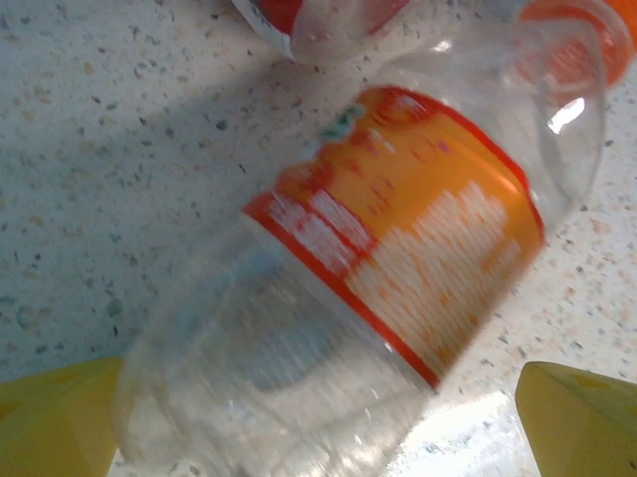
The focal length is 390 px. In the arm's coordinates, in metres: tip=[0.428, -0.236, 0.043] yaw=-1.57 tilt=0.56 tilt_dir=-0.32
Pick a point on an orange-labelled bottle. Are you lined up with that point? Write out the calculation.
Orange-labelled bottle: at (418, 249)
Where the gripper would land: (306, 352)
Gap right in the picture ≈ 0.012 m
Gap up in the picture ≈ 0.031 m
Picture right, in the arm's axes = (cos(yaw), sin(yaw)) = (cos(-1.57), sin(-1.57)) = (0.001, -1.000)
Picture up, in the arm's axes = (-sin(yaw), cos(yaw)) = (1.000, 0.001)
Move = gap right × picture right + gap up × picture up = 0.012 × (0.001, -1.000) + 0.031 × (1.000, 0.001) = (0.031, -0.012) m
Goal = tip + move = (0.428, -0.236) + (0.031, -0.012) = (0.459, -0.248) m
Distance to move = √(0.031² + (-0.012)²) = 0.033 m
Lined up (within 0.02 m)? 0.033 ≥ 0.02, so no
